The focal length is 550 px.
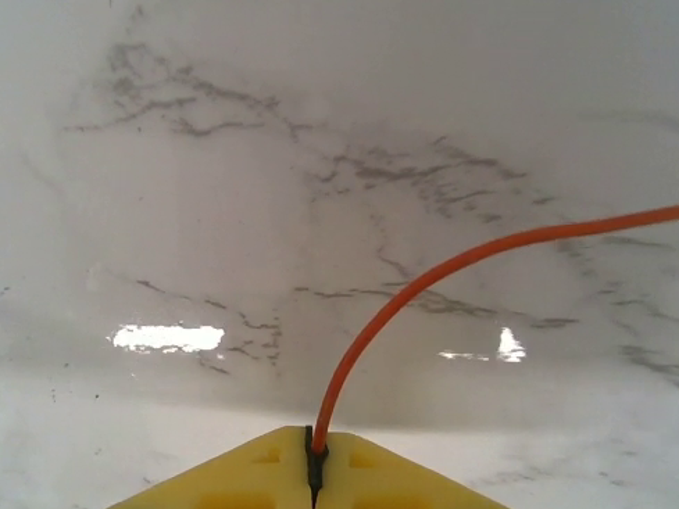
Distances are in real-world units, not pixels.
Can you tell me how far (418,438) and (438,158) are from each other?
0.173 feet

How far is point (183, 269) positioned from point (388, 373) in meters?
0.041

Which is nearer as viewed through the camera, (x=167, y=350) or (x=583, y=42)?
(x=583, y=42)

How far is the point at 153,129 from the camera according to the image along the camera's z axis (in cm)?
8.6

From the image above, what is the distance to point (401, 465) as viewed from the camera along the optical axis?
7.8 cm

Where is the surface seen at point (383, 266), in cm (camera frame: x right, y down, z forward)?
(0.7, 0.2, 9.2)

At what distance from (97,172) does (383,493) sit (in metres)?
0.066

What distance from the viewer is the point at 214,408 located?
0.340 ft

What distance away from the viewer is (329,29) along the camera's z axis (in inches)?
3.14

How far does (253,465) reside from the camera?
77 millimetres

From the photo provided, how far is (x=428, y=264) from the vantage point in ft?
0.301

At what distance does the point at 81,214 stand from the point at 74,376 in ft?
0.109

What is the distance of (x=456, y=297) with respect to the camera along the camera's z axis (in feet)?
0.307

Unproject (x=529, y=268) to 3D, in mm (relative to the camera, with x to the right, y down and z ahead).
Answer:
(31, 2, 91)

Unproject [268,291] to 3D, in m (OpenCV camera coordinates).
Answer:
(-0.012, 0.006, 0.095)

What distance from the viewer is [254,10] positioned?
79 millimetres

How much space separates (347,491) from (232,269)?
41mm

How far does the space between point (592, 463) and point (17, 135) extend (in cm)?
11.7

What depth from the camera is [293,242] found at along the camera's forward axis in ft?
0.300

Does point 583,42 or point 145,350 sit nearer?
point 583,42
